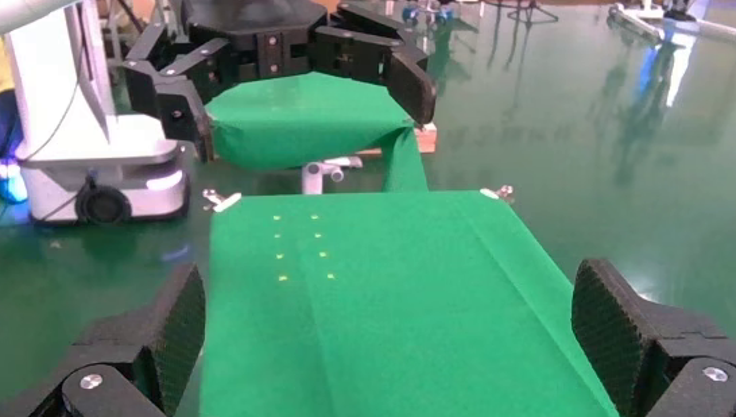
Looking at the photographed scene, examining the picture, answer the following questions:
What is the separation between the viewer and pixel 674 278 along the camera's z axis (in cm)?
186.1

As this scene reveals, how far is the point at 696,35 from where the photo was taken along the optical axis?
4.206 m

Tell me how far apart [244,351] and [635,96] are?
3034mm

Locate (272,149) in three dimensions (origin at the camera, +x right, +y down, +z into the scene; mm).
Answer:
(-223, -137, 1384)

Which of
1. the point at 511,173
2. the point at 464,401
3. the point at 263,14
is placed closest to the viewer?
the point at 263,14

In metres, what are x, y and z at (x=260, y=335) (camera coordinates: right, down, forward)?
(-0.140, 0.166, 0.756)

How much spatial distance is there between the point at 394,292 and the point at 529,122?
2.244 m

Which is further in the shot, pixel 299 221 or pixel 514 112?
pixel 514 112

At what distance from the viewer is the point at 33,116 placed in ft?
5.761

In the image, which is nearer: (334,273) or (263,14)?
(263,14)

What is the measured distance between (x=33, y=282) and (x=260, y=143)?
866 millimetres

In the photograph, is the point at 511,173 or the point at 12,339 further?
the point at 511,173

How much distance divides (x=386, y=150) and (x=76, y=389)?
1.392 meters

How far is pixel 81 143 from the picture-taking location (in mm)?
1825

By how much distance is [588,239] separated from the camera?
204.8cm

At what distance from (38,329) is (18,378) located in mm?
172

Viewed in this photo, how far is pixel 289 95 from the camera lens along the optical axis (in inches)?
59.06

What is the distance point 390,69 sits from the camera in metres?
0.296

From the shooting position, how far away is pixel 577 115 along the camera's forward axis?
117.60 inches

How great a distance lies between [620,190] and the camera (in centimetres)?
233.3

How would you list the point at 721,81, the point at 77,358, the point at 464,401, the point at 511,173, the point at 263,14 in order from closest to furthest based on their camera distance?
the point at 77,358 → the point at 263,14 → the point at 464,401 → the point at 511,173 → the point at 721,81

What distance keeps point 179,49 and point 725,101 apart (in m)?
3.496

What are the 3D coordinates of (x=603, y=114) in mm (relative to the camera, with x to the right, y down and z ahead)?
(1171, -467, 2986)
